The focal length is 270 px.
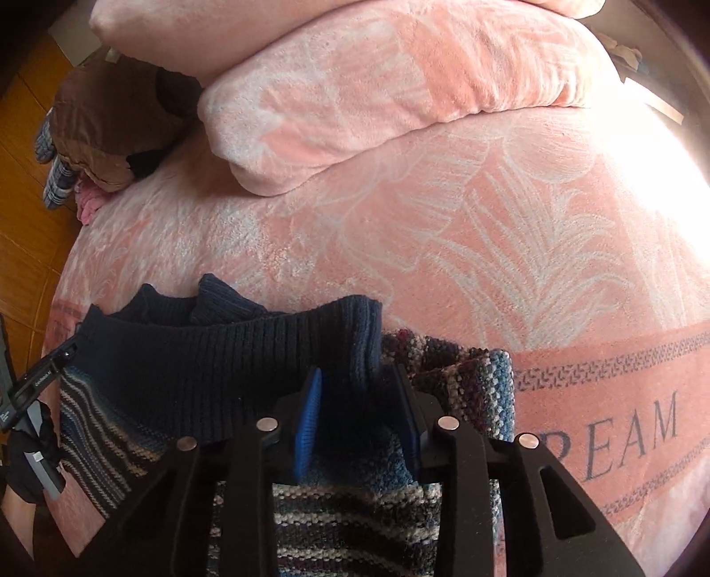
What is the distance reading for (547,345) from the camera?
14.7cm

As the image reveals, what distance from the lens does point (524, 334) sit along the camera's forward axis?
15.4 centimetres

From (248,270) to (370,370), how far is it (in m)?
0.150

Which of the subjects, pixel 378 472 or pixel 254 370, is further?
pixel 254 370

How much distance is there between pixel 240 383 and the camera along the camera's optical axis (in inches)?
5.99

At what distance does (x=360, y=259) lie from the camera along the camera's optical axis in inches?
8.07

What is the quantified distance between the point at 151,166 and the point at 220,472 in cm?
58.7

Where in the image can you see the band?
(186, 359)

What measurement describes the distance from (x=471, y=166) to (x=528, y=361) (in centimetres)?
17.7

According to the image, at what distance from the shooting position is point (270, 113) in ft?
0.560

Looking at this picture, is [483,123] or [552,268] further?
[483,123]

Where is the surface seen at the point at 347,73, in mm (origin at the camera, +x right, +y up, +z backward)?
(-6, 177, -156)

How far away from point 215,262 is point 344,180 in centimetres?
14.6

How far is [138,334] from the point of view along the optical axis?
0.189m

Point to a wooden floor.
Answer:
[26,249]

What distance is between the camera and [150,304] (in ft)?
0.741

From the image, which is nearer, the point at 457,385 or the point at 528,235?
the point at 457,385

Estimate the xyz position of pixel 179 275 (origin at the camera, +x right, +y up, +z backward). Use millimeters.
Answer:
(-186, 28, -246)

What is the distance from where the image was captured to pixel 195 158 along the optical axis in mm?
347
